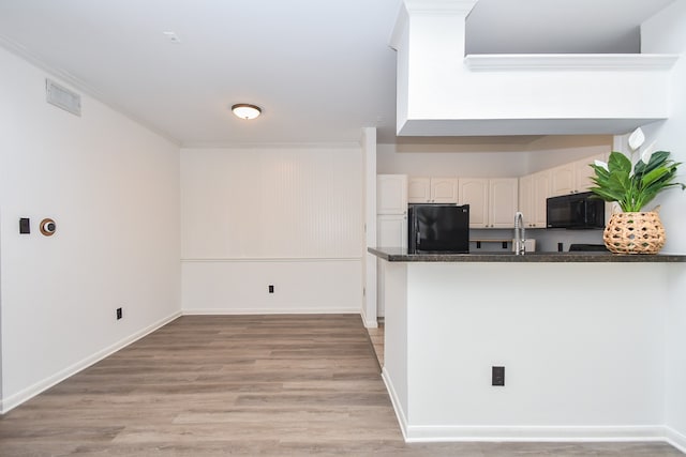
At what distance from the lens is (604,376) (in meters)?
1.79

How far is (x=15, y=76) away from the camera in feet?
7.16

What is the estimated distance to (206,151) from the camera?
178 inches

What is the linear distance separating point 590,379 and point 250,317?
12.5 feet

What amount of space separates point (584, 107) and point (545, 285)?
1043 mm

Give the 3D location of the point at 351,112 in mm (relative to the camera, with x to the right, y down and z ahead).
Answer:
(88, -1268, 3379)

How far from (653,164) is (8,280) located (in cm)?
413

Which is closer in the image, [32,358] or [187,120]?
[32,358]

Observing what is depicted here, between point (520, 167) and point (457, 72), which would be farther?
point (520, 167)

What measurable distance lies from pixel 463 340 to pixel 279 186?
3.43 metres

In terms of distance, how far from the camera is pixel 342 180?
455cm

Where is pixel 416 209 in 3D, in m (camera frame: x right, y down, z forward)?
(0.73, -0.19, 3.08)

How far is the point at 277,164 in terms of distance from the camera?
14.9 feet

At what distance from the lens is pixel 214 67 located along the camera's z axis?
2.43 metres

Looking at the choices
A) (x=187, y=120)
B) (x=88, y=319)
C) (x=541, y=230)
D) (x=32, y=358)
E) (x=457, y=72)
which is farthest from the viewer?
(x=541, y=230)

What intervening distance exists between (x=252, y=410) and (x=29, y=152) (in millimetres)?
2487

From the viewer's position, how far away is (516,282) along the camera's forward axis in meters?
1.79

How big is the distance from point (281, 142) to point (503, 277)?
11.7 feet

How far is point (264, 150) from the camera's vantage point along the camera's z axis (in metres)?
4.52

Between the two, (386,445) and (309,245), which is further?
(309,245)

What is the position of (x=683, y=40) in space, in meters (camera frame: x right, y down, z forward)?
(1.93, -1.07, 1.75)

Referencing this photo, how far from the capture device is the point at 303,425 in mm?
1959

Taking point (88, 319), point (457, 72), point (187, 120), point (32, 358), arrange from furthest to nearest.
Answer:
point (187, 120) → point (88, 319) → point (32, 358) → point (457, 72)
